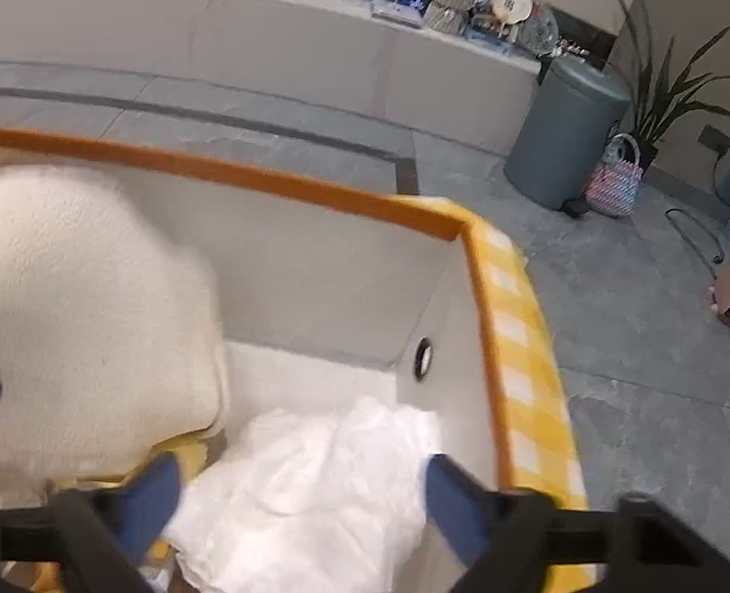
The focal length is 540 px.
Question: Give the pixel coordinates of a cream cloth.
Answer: (55, 325)

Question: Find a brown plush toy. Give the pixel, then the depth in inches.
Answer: brown plush toy not visible

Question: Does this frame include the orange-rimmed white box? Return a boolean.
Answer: true

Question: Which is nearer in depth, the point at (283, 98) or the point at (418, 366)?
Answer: point at (418, 366)

